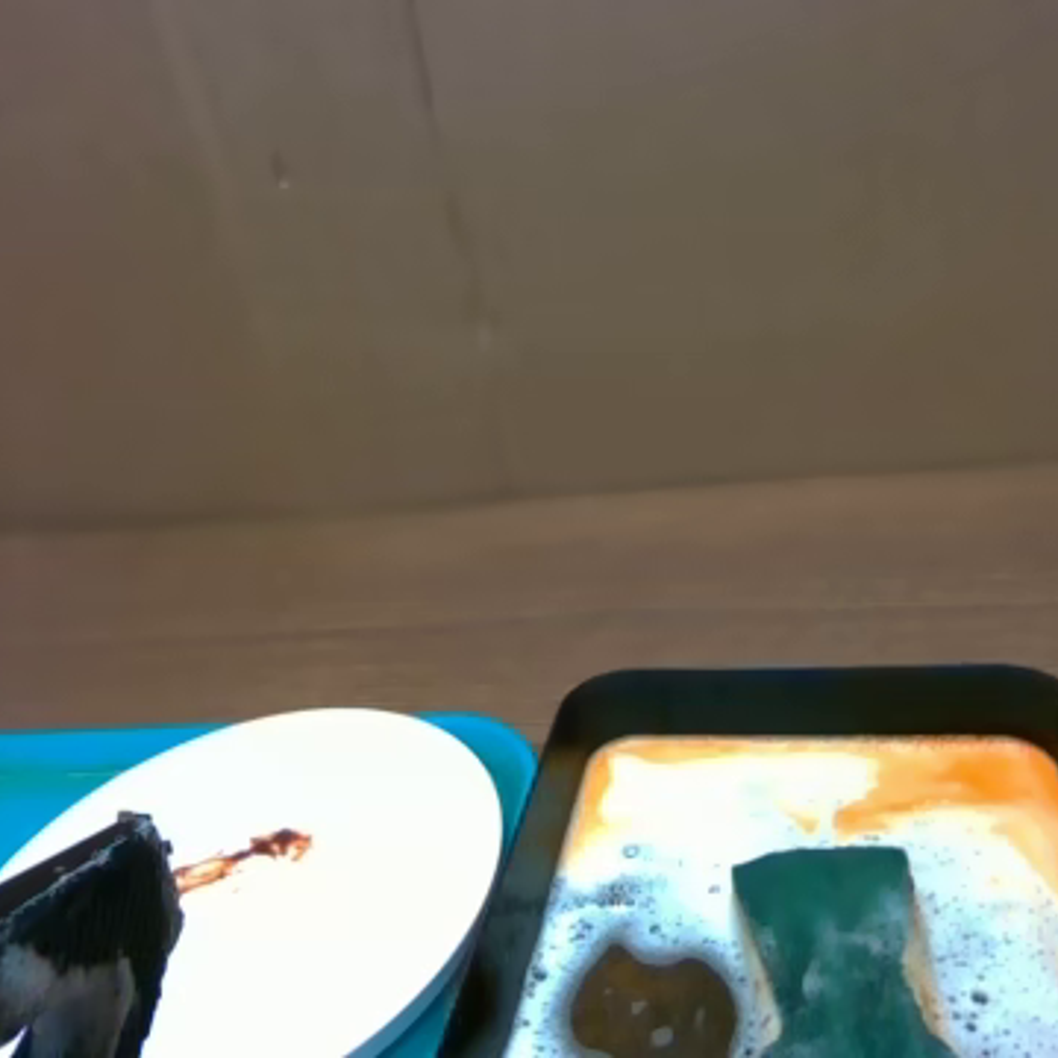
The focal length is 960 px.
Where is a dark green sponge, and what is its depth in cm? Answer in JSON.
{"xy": [824, 897], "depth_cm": 27.6}
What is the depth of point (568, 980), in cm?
29.0
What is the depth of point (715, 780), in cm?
35.9
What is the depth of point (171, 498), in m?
0.694
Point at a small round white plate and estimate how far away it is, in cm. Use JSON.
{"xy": [327, 930], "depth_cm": 32.6}
